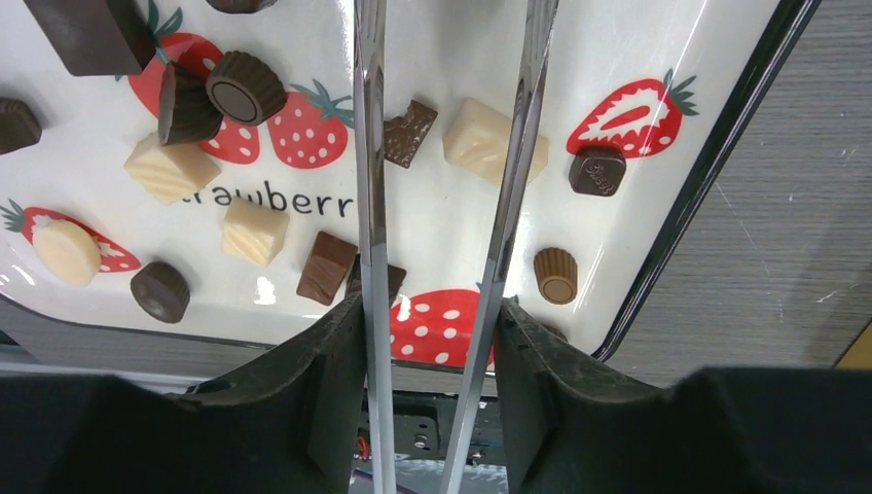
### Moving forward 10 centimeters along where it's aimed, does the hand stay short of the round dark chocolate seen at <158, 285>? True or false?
False

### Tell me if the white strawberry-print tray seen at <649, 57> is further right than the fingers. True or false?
True

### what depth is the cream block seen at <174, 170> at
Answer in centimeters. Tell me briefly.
About 17.9 centimeters.

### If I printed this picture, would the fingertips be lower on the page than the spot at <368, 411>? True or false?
False.

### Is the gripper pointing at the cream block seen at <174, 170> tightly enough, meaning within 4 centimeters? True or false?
False

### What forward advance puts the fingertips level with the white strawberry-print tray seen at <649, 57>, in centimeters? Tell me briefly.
Roughly 5.8 centimeters ahead of the tips.

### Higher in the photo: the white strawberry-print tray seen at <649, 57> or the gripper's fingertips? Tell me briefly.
The white strawberry-print tray seen at <649, 57> is higher in the photo.

